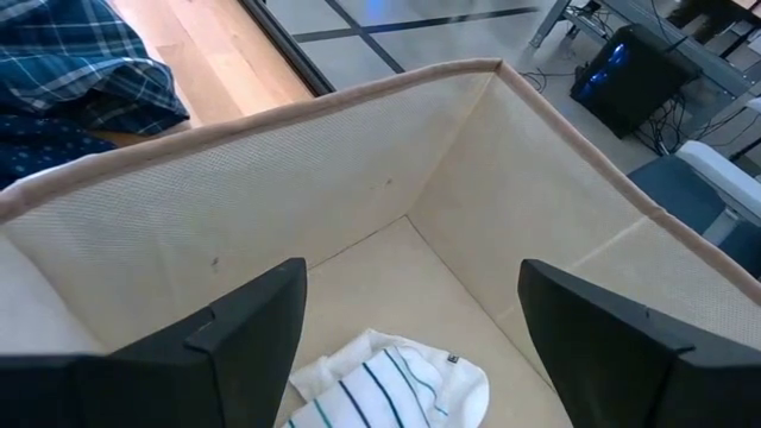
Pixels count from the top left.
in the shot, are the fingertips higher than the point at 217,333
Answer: Yes
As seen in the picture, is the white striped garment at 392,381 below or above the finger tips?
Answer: Below
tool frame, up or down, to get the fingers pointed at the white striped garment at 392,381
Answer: Down
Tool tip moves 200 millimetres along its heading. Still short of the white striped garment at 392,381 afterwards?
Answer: No
